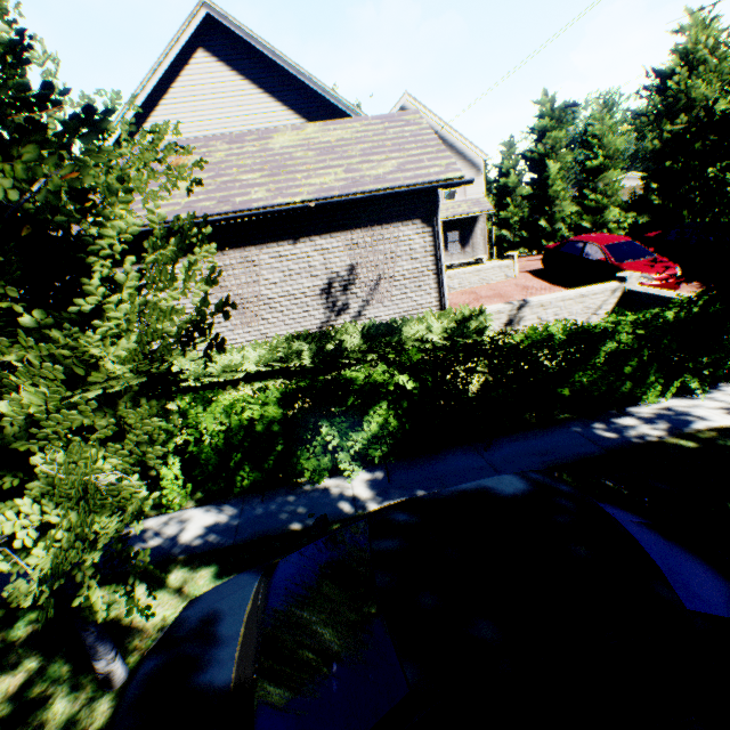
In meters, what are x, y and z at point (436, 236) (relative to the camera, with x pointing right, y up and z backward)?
(1.80, 3.24, -9.20)

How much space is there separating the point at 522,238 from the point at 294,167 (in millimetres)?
26947

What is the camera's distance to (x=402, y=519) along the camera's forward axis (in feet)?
9.20

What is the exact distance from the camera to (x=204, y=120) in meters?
14.0

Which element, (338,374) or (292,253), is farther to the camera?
(292,253)

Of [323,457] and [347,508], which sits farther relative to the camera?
[323,457]

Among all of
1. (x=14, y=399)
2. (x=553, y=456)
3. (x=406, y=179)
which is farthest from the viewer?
(x=406, y=179)

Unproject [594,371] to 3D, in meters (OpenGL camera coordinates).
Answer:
(4.11, -0.11, -6.53)

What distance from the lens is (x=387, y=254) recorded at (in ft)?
30.0

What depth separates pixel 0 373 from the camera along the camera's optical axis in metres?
2.20

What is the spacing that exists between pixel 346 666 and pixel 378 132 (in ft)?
37.2

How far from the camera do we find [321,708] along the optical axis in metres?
2.00

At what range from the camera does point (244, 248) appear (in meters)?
8.58

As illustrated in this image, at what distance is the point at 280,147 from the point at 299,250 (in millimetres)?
3208

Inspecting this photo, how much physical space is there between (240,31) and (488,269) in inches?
495

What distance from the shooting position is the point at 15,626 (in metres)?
4.34

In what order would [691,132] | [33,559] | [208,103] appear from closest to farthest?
[33,559] < [691,132] < [208,103]

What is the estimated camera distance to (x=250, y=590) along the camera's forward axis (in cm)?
300

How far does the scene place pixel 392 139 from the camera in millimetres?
9773

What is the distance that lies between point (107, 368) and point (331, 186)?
723cm

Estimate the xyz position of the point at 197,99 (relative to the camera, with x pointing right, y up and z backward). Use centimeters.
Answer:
(-633, 1005, -1384)

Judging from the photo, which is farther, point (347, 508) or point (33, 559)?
point (347, 508)

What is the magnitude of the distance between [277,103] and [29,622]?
54.5ft
